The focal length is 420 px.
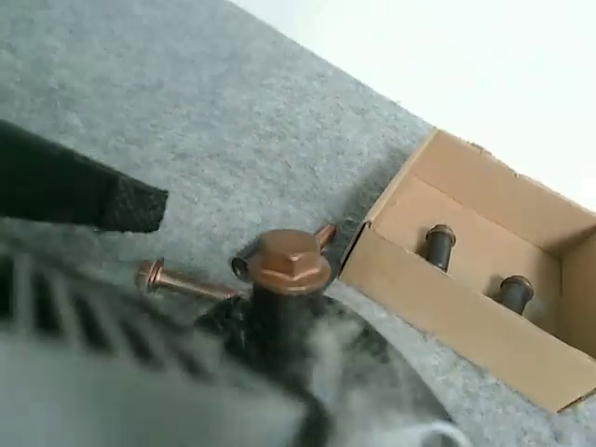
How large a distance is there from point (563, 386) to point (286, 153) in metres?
0.242

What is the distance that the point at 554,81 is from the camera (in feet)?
1.250

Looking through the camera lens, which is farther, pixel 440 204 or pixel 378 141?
pixel 378 141

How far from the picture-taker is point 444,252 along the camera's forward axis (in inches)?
11.11

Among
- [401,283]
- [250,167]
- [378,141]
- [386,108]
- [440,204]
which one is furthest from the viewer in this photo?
[386,108]

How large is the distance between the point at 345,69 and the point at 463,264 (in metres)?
0.286

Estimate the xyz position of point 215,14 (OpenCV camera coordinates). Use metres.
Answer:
(-0.110, -0.248, 0.499)

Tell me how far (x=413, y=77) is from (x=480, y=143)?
0.099 m

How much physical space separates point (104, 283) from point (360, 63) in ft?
1.223

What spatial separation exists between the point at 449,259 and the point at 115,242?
0.209m

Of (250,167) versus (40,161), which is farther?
(250,167)

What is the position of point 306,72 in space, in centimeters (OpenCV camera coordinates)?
(-0.2, -16.7, 46.1)

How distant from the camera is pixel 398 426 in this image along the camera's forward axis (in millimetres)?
80

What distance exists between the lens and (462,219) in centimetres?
34.7

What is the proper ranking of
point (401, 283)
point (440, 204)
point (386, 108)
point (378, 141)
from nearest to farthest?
point (401, 283) → point (440, 204) → point (378, 141) → point (386, 108)

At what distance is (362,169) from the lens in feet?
1.177

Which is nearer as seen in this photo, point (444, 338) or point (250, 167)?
point (444, 338)

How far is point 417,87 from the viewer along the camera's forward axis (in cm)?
45.1

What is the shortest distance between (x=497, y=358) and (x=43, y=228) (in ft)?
0.849

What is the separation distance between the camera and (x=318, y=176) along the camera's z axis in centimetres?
33.2

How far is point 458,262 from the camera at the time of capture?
0.306 meters

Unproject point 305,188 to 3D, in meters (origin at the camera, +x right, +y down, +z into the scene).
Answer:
(-0.002, -0.027, 0.317)

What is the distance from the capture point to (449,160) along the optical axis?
13.70 inches
